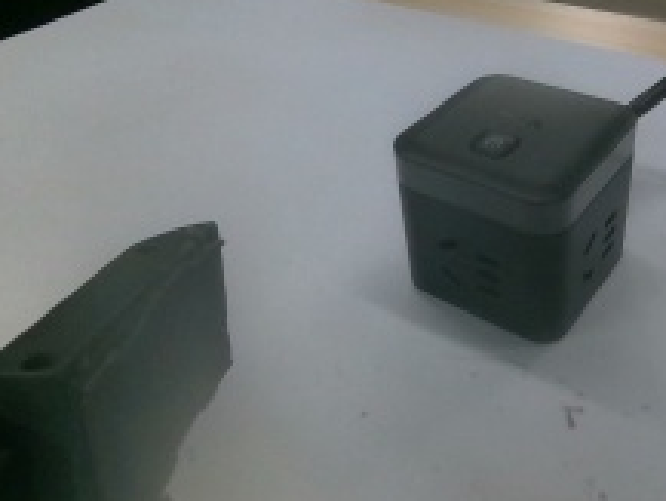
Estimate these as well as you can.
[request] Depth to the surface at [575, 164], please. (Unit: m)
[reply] 0.175
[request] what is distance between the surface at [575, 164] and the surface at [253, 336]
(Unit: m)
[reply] 0.119
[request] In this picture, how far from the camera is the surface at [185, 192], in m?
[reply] 0.305
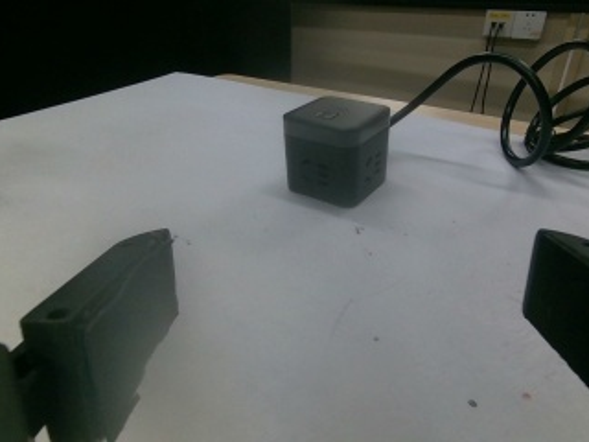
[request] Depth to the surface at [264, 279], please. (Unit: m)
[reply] 0.221
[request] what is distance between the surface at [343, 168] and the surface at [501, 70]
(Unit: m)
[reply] 1.283
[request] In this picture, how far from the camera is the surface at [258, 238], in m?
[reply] 0.253
